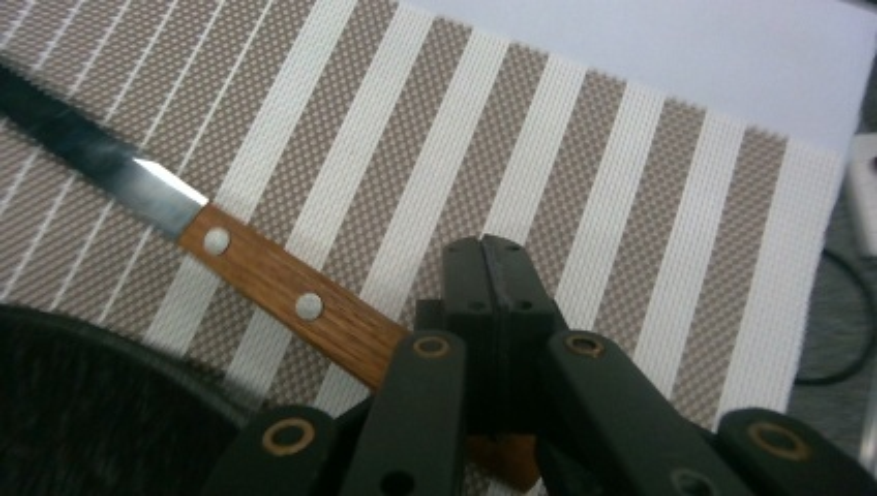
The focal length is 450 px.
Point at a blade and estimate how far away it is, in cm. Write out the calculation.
Position in the image: (162, 201)
Opposite edges: (78, 171), (105, 132)
Apparent size = √((105 − 78)² + (171 − 132)²) = 47 px
Actual size ≈ 1.2 cm
Distance from the camera = focal length × actual size ÷ apparent size = 450 × 1.2 ÷ 47 = 11.5 cm
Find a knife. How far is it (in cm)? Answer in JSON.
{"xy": [317, 308], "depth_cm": 9.7}
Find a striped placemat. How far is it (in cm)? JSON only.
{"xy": [381, 131], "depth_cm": 11.9}
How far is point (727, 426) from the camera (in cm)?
5.5
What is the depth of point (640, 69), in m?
0.12
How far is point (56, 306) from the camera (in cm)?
11.1
